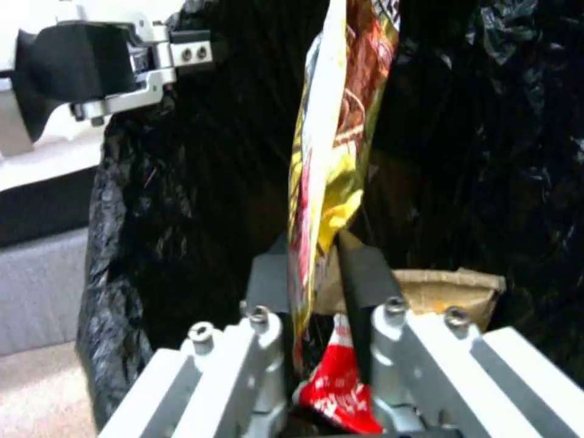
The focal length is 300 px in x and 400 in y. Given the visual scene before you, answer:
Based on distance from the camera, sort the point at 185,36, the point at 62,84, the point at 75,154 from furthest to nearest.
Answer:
the point at 75,154, the point at 185,36, the point at 62,84

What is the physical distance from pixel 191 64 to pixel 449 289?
0.690 feet

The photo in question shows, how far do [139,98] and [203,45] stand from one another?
0.050 meters

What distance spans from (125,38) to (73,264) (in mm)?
509

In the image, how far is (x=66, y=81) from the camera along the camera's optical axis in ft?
0.474

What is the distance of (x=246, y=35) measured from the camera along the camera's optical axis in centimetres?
22.0

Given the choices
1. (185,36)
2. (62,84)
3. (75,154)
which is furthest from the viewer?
(75,154)

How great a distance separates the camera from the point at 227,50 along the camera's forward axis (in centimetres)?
21.7

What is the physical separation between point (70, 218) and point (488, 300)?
2.060ft

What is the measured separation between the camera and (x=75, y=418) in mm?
476

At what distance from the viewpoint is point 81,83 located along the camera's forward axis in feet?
0.478

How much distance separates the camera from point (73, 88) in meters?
0.146

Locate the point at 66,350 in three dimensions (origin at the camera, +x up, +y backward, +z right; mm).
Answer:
(-197, -583, -440)

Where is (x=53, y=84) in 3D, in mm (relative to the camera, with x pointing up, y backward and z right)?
(48, -144, -115)

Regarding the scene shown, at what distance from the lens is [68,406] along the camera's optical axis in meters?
0.494

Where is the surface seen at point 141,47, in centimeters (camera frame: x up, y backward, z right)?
(7.2, -17.1, -8.6)

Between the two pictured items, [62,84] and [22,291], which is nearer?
[62,84]

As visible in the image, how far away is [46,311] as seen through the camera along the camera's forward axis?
1.840 feet

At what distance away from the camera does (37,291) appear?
542 millimetres

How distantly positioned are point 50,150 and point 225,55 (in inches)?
16.29

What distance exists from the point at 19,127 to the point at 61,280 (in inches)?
20.23

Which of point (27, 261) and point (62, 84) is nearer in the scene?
point (62, 84)
